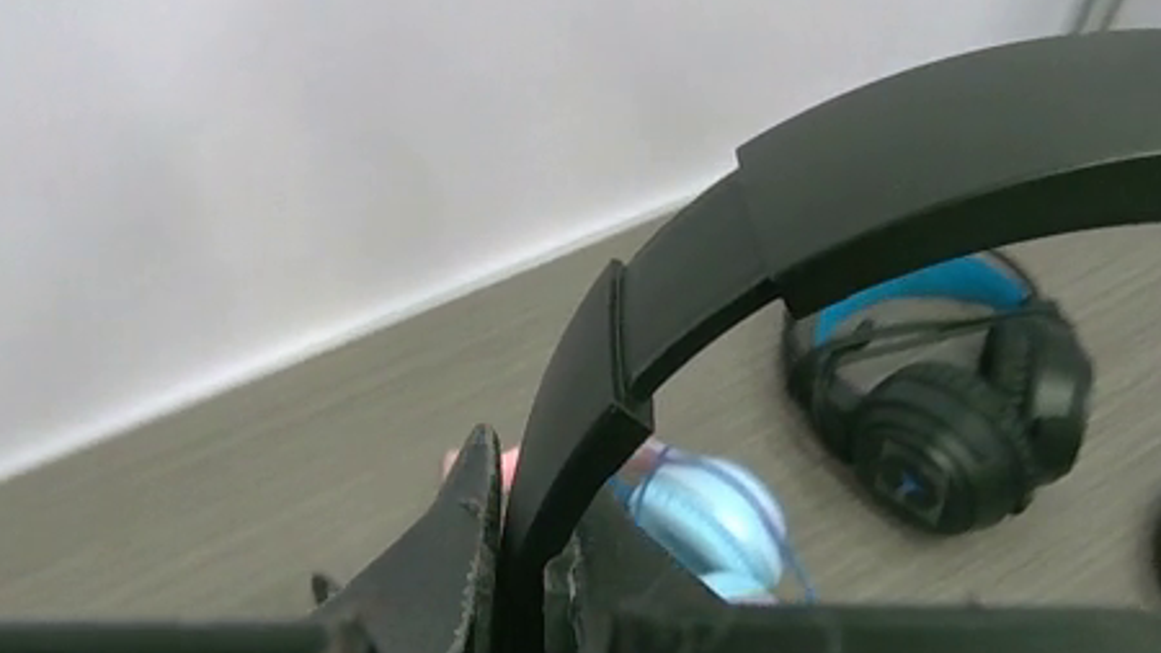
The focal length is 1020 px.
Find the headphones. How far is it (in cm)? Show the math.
Pixel: (950, 447)
Endpoints: (826, 446), (1081, 347)
Size in the image = sqrt((1081 - 826)^2 + (446 - 347)^2) = 274 px
Physical size ≈ 15.4 cm
Depth = focal length * physical size / size in the image = 1020 * 15.4 / 274 = 57.3 cm
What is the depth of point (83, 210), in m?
0.558
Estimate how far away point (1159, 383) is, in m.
0.669
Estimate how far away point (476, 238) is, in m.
0.723
